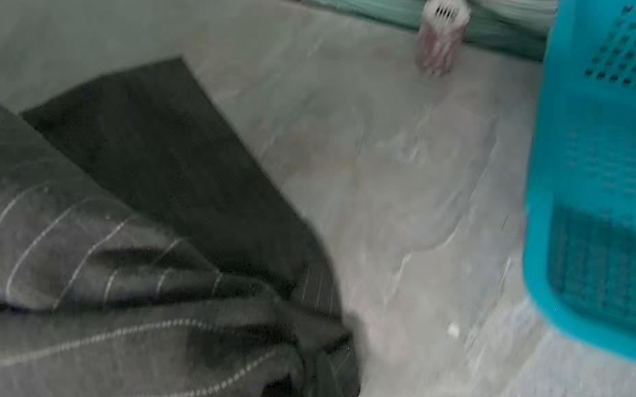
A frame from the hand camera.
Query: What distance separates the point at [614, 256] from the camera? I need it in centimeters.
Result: 38.8 centimeters.
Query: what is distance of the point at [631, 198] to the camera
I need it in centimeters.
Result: 40.0 centimeters.
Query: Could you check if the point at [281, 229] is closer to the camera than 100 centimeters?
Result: Yes.
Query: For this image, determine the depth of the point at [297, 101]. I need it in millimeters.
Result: 451 millimeters.
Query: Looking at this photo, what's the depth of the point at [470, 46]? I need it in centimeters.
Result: 45.8 centimeters.
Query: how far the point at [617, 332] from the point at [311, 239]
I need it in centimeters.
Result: 21.7 centimeters.
